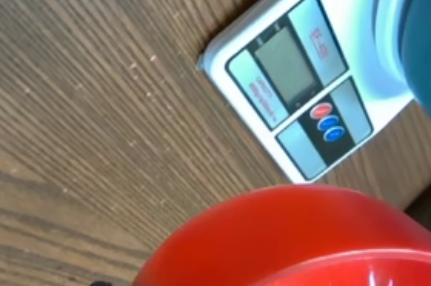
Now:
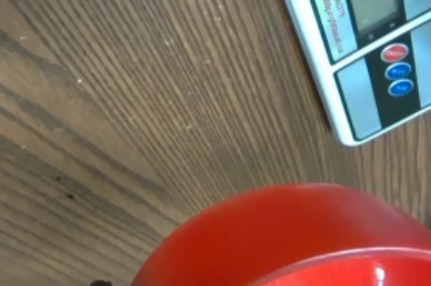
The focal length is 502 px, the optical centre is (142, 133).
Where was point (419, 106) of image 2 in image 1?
[354, 143]
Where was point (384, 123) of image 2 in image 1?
[328, 162]
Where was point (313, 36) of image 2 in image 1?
[249, 114]
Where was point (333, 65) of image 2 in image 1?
[272, 131]
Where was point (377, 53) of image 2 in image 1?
[307, 114]
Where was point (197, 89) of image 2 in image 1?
[164, 172]
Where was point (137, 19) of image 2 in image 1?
[103, 133]
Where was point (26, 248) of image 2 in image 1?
out of view
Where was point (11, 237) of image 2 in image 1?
out of view
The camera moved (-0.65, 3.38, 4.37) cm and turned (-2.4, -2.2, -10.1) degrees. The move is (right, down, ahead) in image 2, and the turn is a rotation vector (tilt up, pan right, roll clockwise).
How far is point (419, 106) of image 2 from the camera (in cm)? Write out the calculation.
In image 1: (354, 143)
Lens distortion: small
Corrected for the turn = (354, 143) rotated by (2.4, 2.2, 10.1) degrees = (373, 161)
Parallax in y = 161 − 106 = 55 px
Pixels from centre = 161 − 133 = 28 px
Depth = (focal length × move down − pixels from centre × move ahead) / parallax = (502 × 3.38 − 28 × 4.37) / 55 = (1696.76 − 122.36) / 55 = 1574.4 / 55 = 28.6 cm
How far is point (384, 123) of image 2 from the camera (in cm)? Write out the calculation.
In image 1: (328, 162)
Lens distortion: small
Corrected for the turn = (328, 162) rotated by (2.4, 2.2, 10.1) degrees = (343, 176)
Parallax in y = 176 − 123 = 53 px
Pixels from centre = 176 − 133 = 43 px
Depth = (focal length × move down − pixels from centre × move ahead) / parallax = (502 × 3.38 − 43 × 4.37) / 53 = (1696.76 − 187.91) / 53 = 1508.85 / 53 = 28.5 cm
